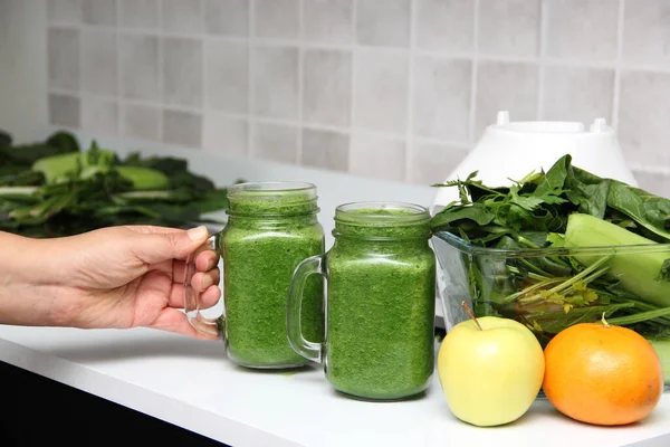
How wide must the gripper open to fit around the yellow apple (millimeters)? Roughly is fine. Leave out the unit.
70
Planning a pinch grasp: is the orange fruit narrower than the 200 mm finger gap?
yes
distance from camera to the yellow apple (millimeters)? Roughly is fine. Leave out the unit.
1022
